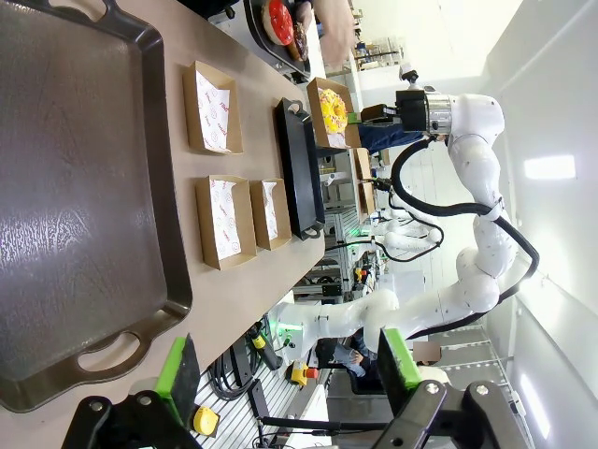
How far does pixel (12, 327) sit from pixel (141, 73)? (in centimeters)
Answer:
approximately 34.0 cm
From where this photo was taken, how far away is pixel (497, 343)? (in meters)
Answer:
approximately 3.928 m
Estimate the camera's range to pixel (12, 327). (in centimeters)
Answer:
approximately 19.9 cm
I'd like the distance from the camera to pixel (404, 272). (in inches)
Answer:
approximately 111.9 in
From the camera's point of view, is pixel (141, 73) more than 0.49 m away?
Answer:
no
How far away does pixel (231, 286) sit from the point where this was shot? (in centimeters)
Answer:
approximately 56.9 cm
